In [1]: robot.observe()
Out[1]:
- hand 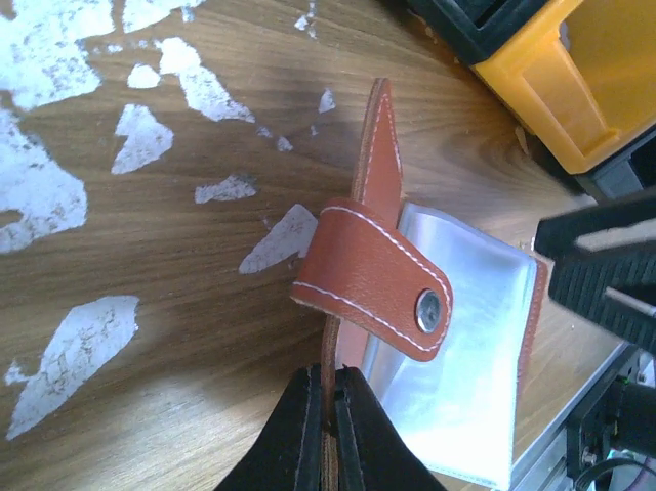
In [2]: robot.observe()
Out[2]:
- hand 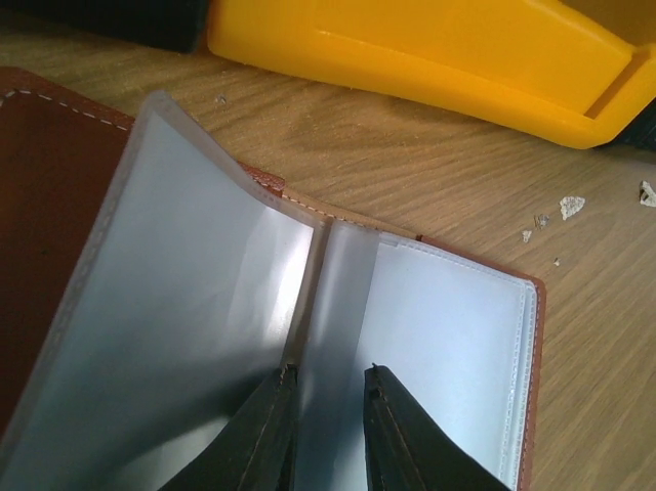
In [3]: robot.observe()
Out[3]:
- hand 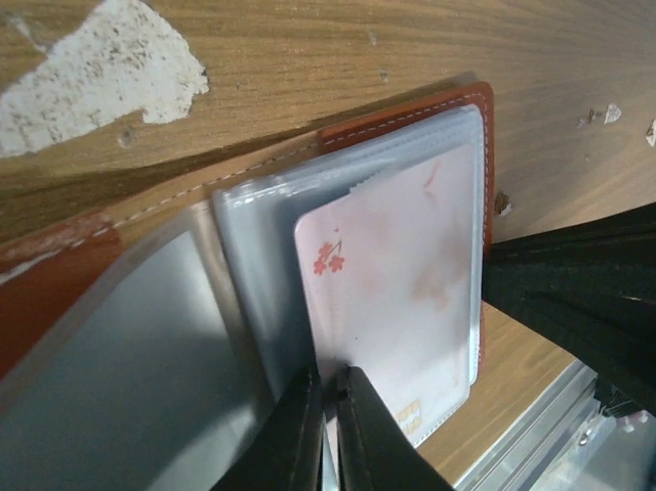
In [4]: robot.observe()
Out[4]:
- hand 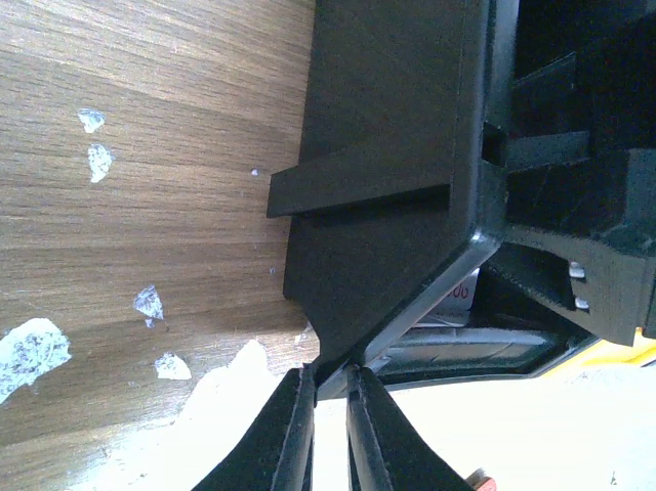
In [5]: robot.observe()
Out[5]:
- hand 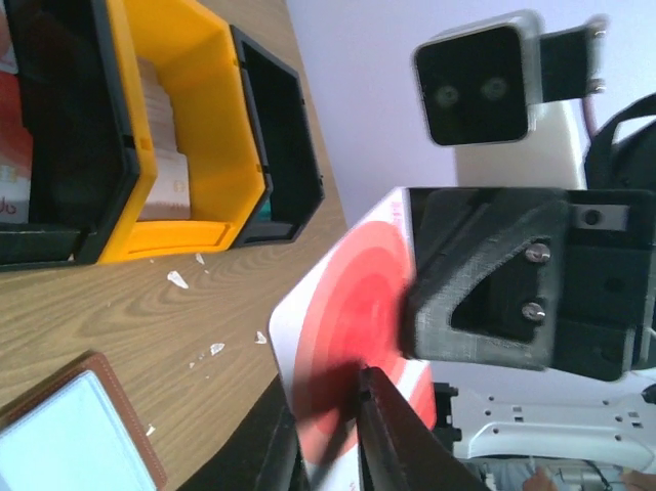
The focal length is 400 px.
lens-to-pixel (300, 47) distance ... 71 centimetres.
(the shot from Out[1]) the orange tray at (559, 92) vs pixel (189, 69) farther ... The orange tray at (559, 92).
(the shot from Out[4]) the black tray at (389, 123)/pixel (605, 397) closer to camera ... The black tray at (389, 123).
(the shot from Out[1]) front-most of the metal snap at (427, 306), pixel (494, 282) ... The metal snap at (427, 306).
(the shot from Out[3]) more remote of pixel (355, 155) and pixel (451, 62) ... Pixel (451, 62).
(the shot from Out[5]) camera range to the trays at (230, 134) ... 32 centimetres.
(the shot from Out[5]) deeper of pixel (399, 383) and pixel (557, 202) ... Pixel (557, 202).
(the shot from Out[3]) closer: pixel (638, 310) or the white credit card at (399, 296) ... The white credit card at (399, 296).
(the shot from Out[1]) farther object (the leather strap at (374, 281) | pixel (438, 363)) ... Pixel (438, 363).
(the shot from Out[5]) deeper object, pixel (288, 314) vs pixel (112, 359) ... Pixel (112, 359).
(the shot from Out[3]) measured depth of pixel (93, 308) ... 6 centimetres.
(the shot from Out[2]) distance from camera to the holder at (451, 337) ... 12 centimetres.
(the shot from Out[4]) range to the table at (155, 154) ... 11 centimetres.
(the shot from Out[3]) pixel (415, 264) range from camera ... 10 centimetres.
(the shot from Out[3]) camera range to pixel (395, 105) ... 9 centimetres.
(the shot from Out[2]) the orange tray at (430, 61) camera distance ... 9 centimetres.
